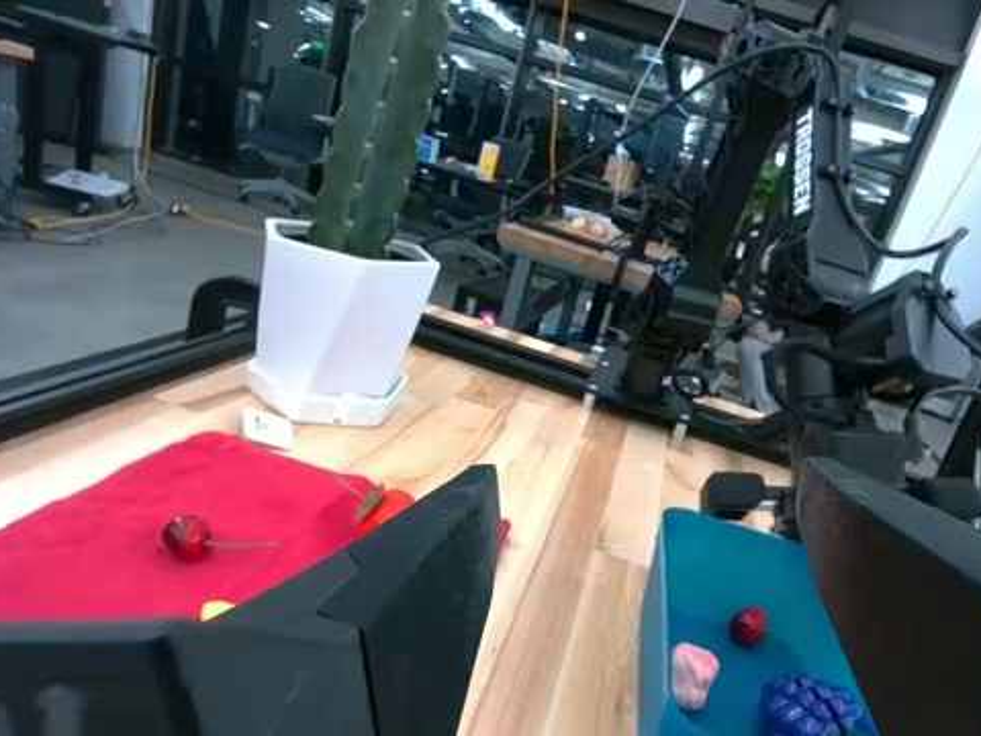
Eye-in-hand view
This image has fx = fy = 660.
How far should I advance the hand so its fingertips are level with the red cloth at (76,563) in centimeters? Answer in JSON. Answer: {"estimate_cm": 17.4}
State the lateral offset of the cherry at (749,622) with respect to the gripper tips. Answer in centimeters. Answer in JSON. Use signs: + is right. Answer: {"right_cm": 9.3}
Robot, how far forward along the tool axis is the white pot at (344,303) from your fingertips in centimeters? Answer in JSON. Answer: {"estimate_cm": 39.2}
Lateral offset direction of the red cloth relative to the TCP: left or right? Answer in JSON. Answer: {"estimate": "left"}
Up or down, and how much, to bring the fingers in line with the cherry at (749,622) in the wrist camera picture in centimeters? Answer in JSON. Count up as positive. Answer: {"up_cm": -23.6}
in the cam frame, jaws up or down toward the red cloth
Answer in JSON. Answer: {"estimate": "down"}
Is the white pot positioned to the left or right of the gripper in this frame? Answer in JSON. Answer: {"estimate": "left"}
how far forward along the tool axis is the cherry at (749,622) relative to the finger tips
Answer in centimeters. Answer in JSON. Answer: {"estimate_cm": 24.5}
